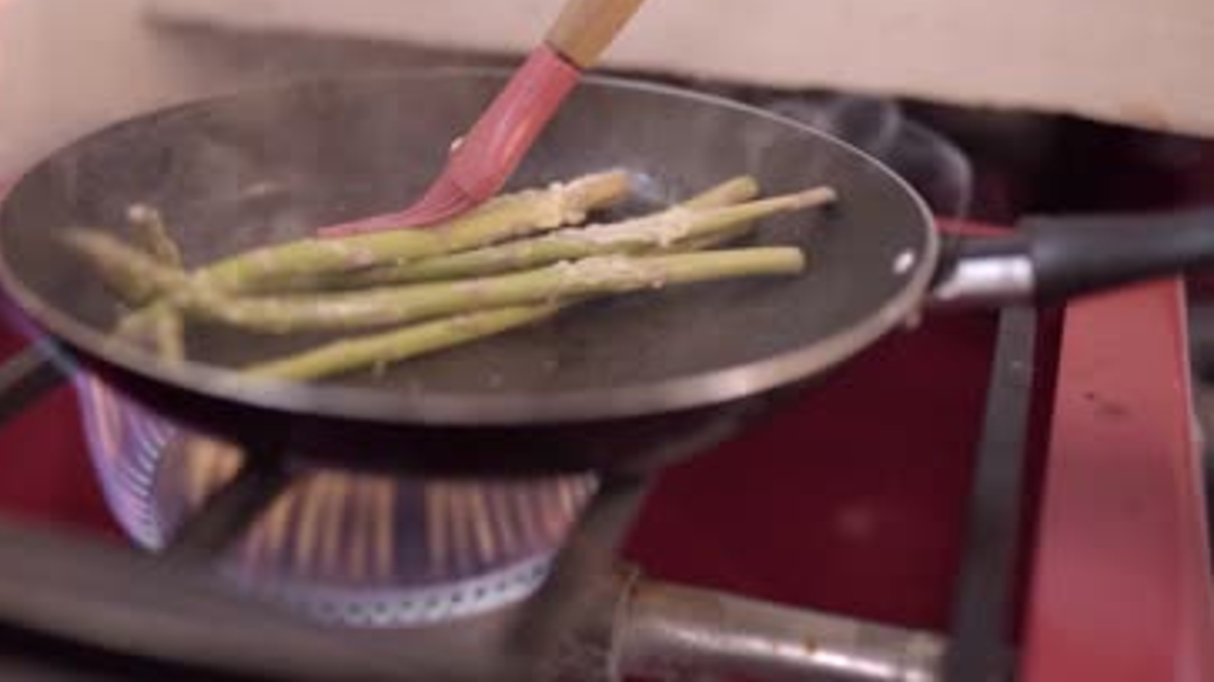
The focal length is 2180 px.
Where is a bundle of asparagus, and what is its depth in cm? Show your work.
Pixel: (433, 272)
Edge pixels: (125, 305), (827, 198)
Size in the image = √((827 - 125)² + (305 - 198)²) = 710 px
Physical size ≈ 19.8 cm
Depth = focal length × physical size / size in the image = 2180 × 19.8 / 710 = 60.8 cm
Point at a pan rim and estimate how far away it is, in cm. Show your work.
Pixel: (479, 402)
Edge pixels: (31, 315), (921, 302)
Size in the image = √((921 - 31)² + (315 - 302)²) = 890 px
Physical size ≈ 20.5 cm
Depth = focal length × physical size / size in the image = 2180 × 20.5 / 890 = 50.2 cm
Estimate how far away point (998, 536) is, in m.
0.542
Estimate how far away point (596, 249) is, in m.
0.619
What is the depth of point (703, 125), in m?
0.688
